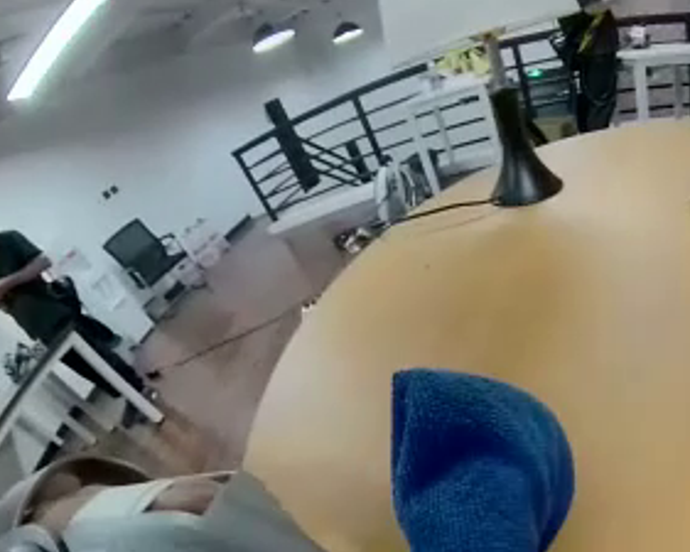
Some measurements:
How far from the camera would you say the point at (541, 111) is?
Around 3.05 m.
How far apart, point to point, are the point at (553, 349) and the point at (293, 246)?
Around 3.38 m.
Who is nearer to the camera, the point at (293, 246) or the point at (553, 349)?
The point at (553, 349).
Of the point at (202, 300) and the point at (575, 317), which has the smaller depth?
The point at (575, 317).
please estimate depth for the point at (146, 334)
Around 3.81 m.
